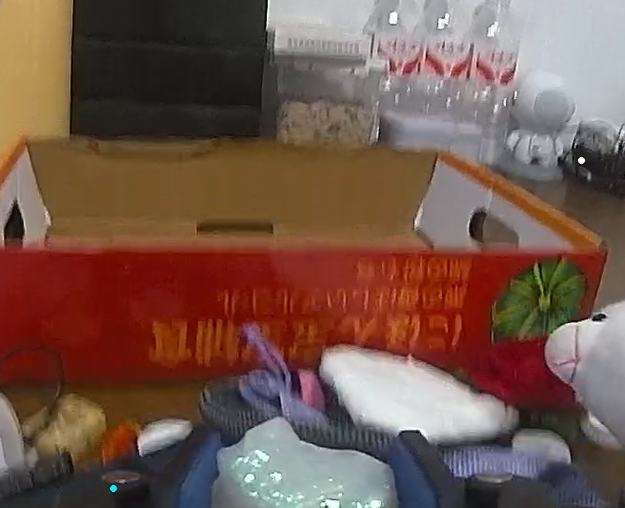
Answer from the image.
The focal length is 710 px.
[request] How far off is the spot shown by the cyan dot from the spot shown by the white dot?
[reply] 87.7cm
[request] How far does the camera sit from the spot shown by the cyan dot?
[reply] 9.6cm
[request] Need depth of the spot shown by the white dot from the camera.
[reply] 87.2cm
